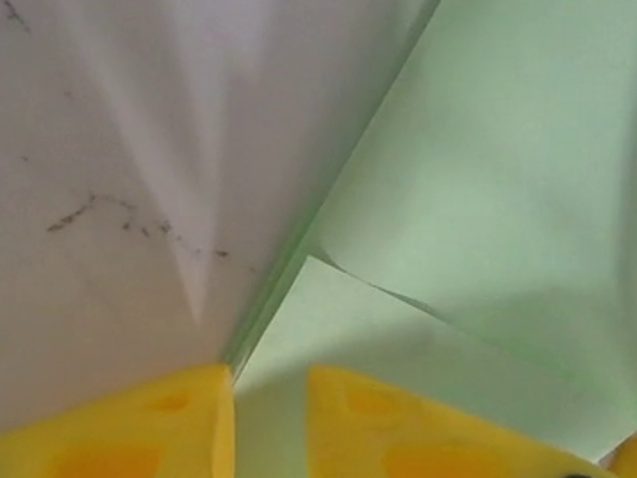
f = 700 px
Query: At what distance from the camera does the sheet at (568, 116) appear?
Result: ~5.2 inches
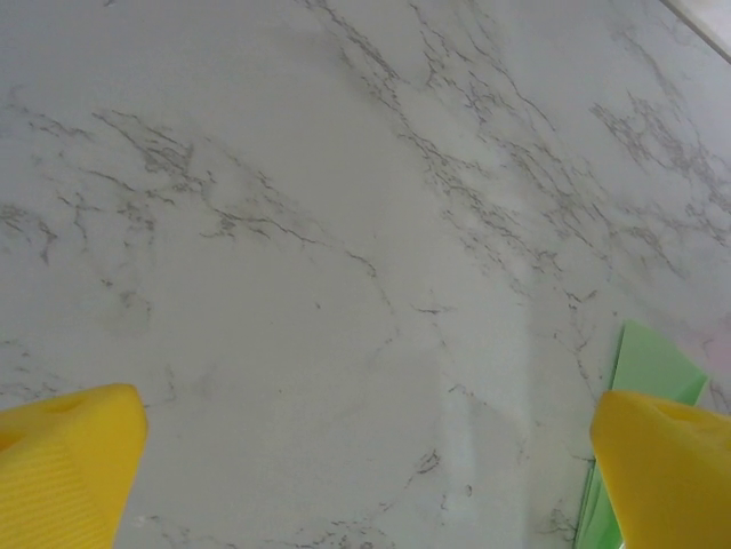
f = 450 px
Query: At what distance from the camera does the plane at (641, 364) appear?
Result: ~11.4 inches
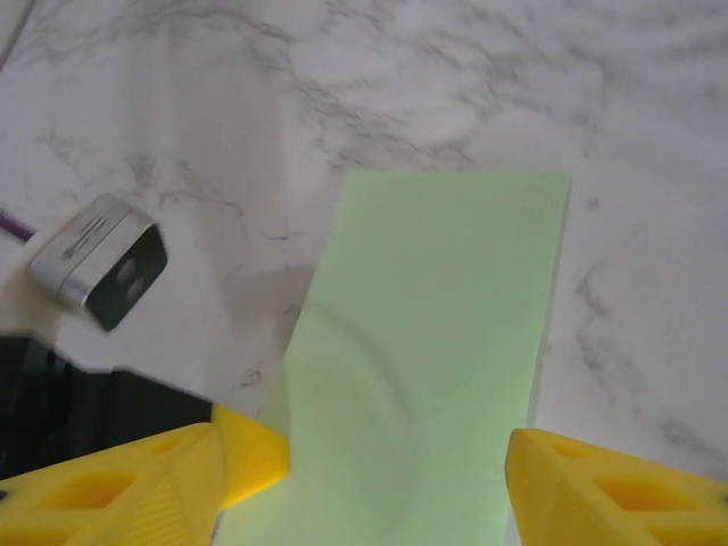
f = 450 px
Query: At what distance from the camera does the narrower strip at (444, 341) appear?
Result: ~6.9 inches
